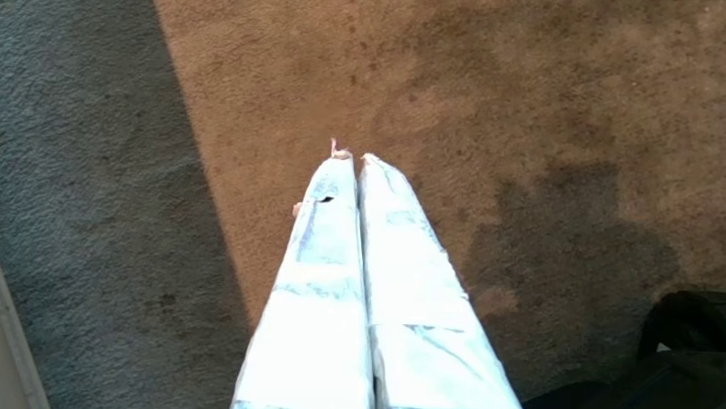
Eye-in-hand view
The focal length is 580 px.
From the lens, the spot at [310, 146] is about 20.6 in away.
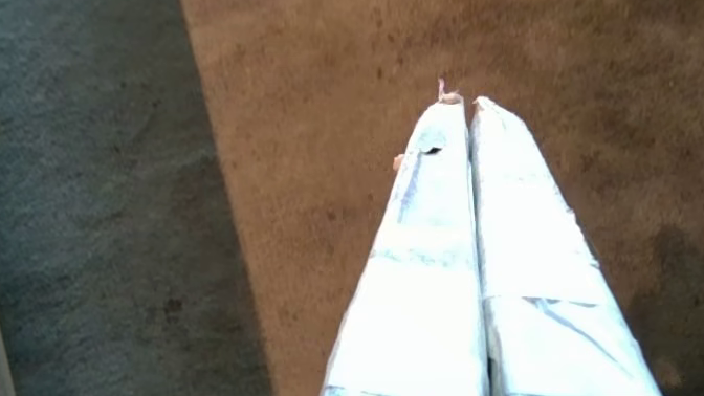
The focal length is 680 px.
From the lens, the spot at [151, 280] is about 23.8 in away.
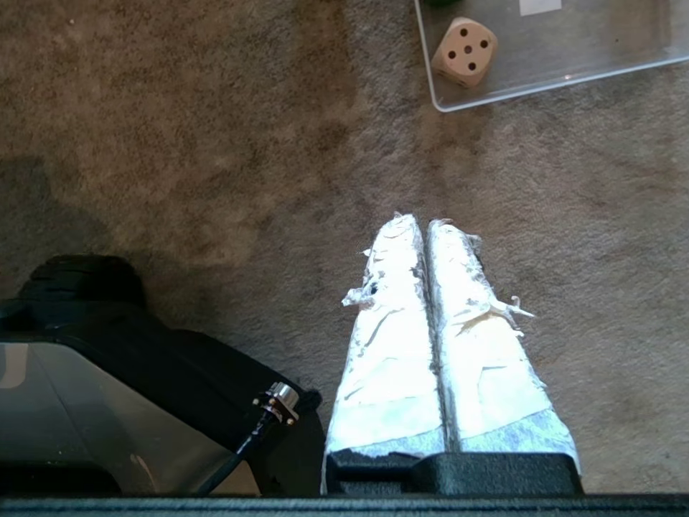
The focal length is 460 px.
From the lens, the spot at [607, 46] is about 17.6 in away.
